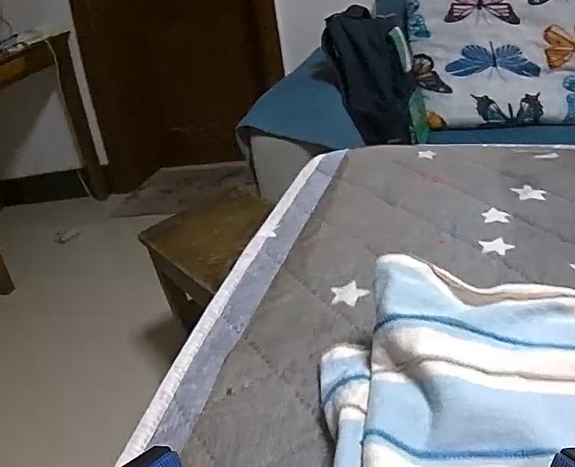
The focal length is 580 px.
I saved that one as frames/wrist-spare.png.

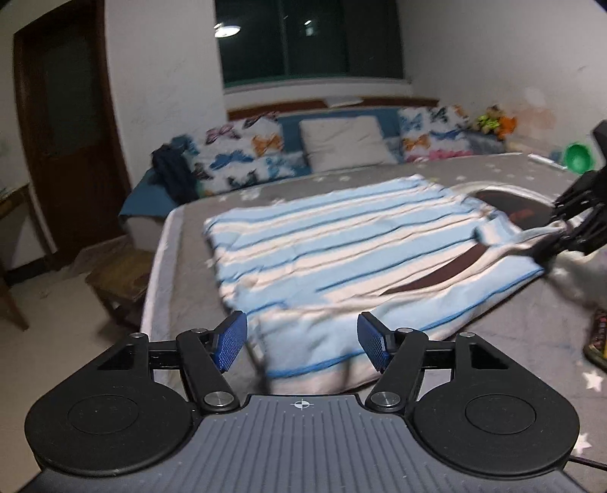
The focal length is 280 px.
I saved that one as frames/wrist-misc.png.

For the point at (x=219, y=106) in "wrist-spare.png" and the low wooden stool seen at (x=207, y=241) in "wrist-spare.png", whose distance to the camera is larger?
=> The point at (x=219, y=106) in "wrist-spare.png".
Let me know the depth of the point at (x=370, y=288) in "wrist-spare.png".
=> 0.35 m.
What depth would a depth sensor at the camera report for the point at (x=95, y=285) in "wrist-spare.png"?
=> 1.82 m.
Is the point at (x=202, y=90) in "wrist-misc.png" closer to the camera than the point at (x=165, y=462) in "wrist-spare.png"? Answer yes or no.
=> No.
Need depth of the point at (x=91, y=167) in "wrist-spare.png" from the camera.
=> 2.34 m.
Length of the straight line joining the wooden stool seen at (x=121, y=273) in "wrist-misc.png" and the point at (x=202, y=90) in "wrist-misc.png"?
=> 1.39 m.
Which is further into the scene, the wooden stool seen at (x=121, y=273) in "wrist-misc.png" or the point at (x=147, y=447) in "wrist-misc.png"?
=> The wooden stool seen at (x=121, y=273) in "wrist-misc.png".
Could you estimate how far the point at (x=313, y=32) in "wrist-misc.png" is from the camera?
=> 2.19 m.
